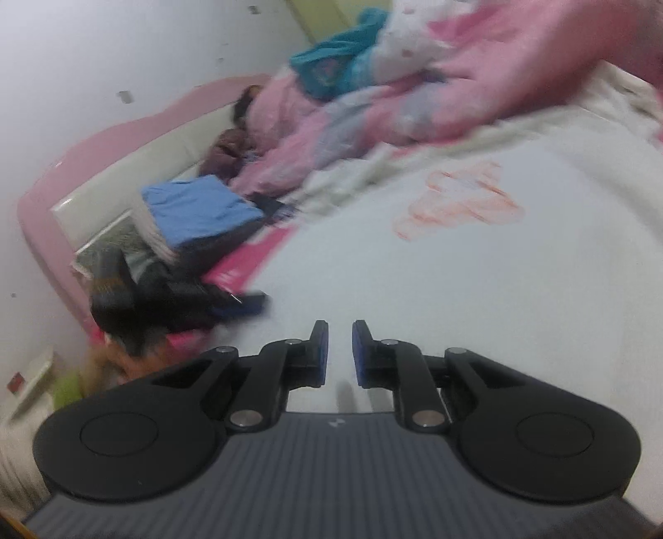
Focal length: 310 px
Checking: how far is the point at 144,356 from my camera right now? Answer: 0.242 meters
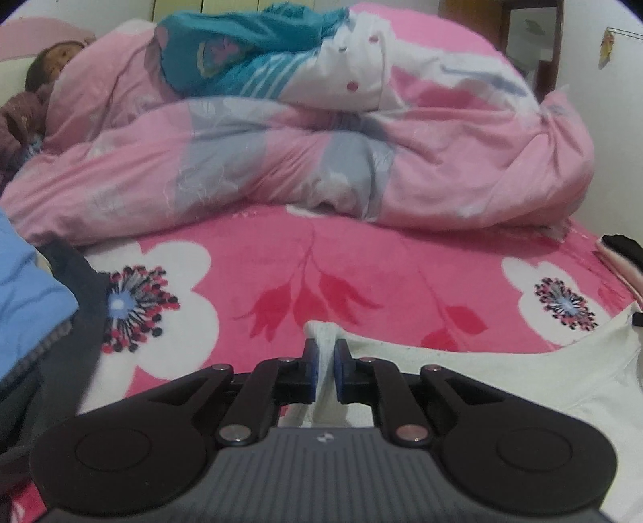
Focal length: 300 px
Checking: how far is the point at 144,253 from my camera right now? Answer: 0.335 meters
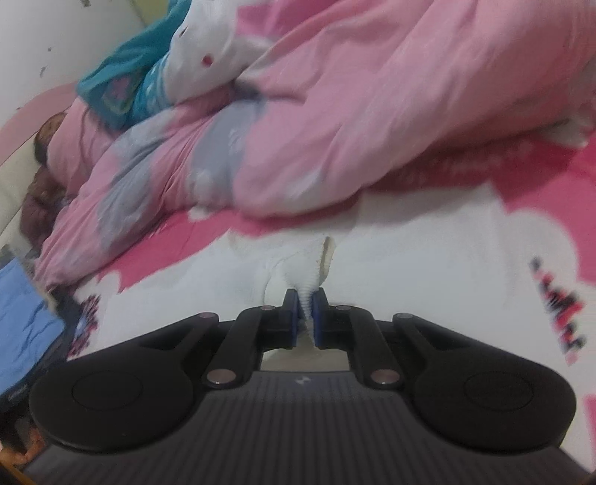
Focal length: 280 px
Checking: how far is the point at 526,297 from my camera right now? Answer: 0.158 meters
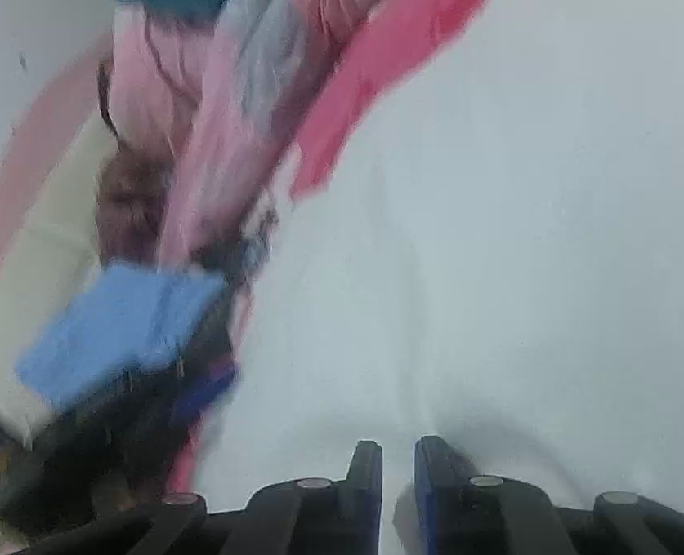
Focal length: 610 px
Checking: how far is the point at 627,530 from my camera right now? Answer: 0.073 meters
